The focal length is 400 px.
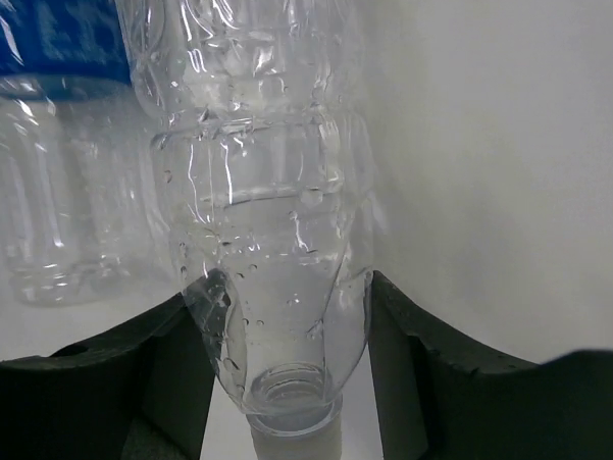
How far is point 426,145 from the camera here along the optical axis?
20.3cm

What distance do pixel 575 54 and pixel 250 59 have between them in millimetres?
155

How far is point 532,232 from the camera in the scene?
204 millimetres

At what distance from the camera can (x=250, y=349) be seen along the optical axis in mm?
137

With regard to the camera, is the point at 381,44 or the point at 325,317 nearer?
the point at 325,317

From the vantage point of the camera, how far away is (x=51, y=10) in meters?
0.16

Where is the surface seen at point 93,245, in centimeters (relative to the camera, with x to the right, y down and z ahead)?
(-12.4, 0.9, 23.2)

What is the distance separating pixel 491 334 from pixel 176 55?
0.678 ft

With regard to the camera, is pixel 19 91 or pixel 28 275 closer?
pixel 19 91

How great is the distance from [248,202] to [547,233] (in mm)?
157

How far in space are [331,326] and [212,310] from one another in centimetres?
4.4

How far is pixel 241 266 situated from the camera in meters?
0.14

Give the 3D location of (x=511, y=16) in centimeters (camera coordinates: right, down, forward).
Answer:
(9.8, -10.2, 18.8)

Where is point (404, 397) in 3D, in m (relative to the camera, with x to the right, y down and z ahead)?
(0.020, 0.035, 0.083)

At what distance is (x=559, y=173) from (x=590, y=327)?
0.09m

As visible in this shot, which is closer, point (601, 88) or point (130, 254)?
point (601, 88)

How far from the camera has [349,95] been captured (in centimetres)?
20.1

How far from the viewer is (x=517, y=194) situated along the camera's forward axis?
0.20 meters

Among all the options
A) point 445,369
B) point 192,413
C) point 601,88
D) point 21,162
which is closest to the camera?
point 445,369

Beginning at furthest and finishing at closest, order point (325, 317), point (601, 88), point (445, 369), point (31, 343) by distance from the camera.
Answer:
point (31, 343), point (601, 88), point (325, 317), point (445, 369)

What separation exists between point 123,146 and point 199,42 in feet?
0.29

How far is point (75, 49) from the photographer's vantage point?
0.17 m

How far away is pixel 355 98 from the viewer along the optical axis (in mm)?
202
